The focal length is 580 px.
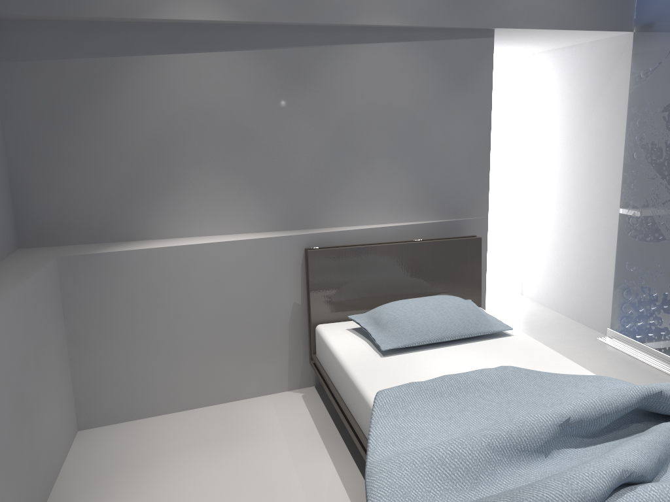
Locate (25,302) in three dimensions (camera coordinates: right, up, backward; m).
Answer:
(-1.21, -0.20, -2.26)

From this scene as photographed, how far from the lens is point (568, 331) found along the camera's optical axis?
4.15 meters

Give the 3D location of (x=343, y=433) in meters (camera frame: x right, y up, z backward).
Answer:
(0.04, -0.89, -2.84)

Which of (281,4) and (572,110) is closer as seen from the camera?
(281,4)

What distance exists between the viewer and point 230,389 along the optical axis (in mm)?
3173

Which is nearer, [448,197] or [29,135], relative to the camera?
[29,135]

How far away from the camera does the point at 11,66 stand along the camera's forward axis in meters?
2.77

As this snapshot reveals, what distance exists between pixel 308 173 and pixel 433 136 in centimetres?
78

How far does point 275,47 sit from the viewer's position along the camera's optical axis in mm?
3065

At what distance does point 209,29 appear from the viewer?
2.96 meters

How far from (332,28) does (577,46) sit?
2.00m

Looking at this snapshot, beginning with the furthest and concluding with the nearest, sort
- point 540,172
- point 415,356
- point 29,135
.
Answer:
point 540,172, point 29,135, point 415,356

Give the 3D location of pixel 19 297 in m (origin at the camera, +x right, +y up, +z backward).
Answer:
(-1.20, -0.17, -2.20)

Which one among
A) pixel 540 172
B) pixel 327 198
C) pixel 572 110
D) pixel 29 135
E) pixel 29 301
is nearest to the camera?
pixel 29 301

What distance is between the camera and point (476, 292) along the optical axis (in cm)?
340

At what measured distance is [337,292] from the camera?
10.4 ft

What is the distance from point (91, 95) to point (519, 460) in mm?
2529

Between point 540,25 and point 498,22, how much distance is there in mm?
275

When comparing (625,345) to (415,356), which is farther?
(625,345)

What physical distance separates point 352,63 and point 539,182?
2.19 m

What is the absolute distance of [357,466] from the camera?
2.56 m

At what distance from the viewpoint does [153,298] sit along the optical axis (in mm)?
2931

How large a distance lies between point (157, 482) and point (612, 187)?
3.28 m
